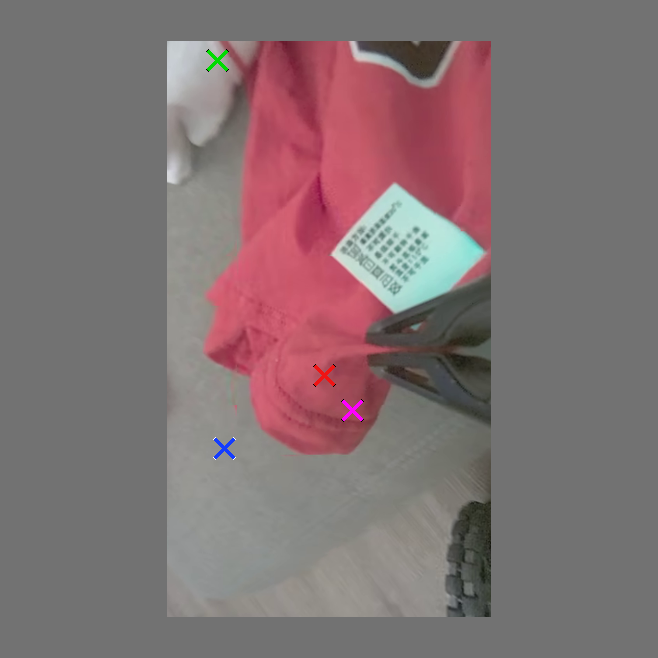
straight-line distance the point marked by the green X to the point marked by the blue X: 0.270 m
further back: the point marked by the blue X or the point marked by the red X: The point marked by the blue X
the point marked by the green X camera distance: 0.208 m
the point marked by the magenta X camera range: 0.145 m
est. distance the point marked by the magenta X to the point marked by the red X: 0.021 m
